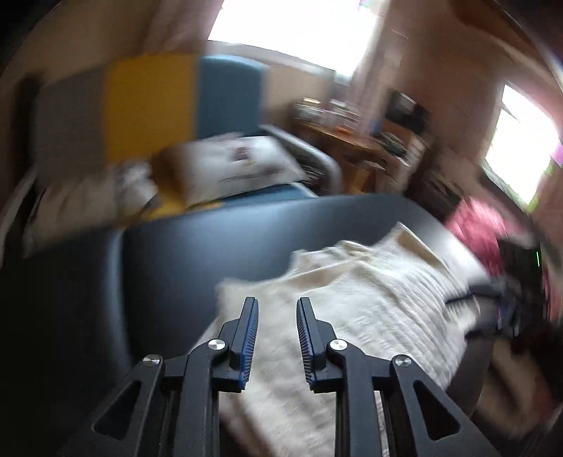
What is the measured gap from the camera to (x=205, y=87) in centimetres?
70.8

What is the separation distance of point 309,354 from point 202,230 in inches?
11.60

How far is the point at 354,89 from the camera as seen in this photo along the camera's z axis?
4.162 feet

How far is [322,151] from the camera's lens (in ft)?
4.730

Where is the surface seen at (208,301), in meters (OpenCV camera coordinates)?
(-0.082, 0.067, 0.242)

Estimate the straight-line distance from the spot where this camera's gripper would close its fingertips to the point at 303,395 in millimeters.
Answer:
95

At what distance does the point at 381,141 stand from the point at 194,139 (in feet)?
5.047

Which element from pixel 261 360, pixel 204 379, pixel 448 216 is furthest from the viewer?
pixel 448 216

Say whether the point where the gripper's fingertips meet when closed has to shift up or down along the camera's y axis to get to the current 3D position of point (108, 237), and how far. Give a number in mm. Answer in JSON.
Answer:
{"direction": "up", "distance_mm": 47}

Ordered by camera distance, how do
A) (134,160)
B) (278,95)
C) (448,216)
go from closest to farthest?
(134,160), (278,95), (448,216)

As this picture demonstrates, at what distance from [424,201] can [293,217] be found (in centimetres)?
260.9

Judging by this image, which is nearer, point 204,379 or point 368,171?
point 204,379

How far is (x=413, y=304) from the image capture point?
0.243 m

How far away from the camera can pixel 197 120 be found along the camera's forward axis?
77.0cm

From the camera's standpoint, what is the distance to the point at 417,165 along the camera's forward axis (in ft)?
7.141

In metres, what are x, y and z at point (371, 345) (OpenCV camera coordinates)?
(0.095, 0.101, 0.187)

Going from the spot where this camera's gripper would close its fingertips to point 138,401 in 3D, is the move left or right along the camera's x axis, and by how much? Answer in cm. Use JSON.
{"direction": "left", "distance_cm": 4.3}

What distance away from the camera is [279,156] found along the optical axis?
872mm

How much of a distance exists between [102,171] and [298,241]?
2.372 ft

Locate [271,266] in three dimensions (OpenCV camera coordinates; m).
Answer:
(-0.009, 0.030, 0.304)

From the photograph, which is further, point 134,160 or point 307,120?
point 307,120

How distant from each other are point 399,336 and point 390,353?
30mm

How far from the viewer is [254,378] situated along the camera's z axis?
0.508 ft

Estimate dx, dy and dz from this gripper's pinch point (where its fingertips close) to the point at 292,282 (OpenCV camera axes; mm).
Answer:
(18, 9, 121)

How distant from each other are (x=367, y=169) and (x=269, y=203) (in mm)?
1158

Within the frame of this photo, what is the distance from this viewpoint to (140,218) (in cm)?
56.0

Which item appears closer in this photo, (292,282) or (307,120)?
(292,282)
